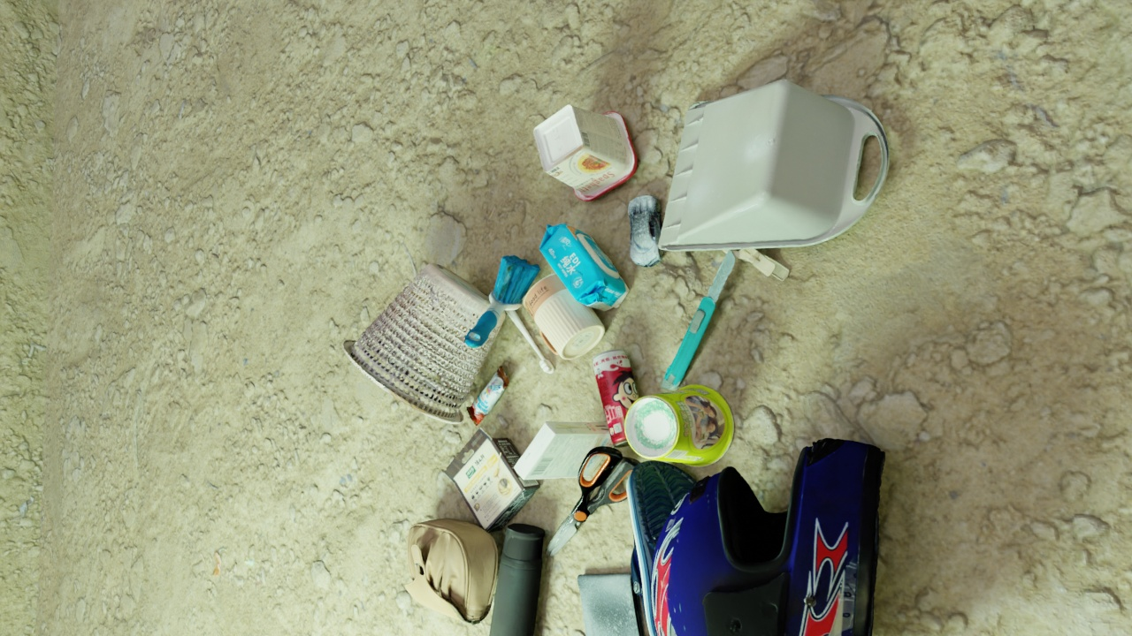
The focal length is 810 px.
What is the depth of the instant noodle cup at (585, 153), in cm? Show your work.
Opposite edges: (537, 151), (635, 152)
Actual size ~ 14.3 cm
Size in the image = sqrt((635 - 537)**2 + (152 - 151)**2) = 98 px
Distance from the camera = focal length * actual size / size in the image = 810 * 14.3 / 98 = 118.2 cm
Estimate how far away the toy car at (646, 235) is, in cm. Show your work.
Opposite edges: (643, 194), (647, 267)
Actual size ~ 10.4 cm
Size in the image = sqrt((647 - 643)**2 + (267 - 194)**2) = 73 px
Distance from the camera = focal length * actual size / size in the image = 810 * 10.4 / 73 = 115.4 cm
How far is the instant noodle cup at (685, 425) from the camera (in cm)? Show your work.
Opposite edges: (624, 425), (734, 425)
Actual size ~ 14.3 cm
Size in the image = 734 - 624 = 110 px
Distance from the camera = focal length * actual size / size in the image = 810 * 14.3 / 110 = 105.3 cm
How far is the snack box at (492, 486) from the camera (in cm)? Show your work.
Opposite edges: (467, 442), (516, 514)
Actual size ~ 13.8 cm
Size in the image = sqrt((516 - 467)**2 + (514 - 442)**2) = 87 px
Distance from the camera = focal length * actual size / size in the image = 810 * 13.8 / 87 = 128.5 cm
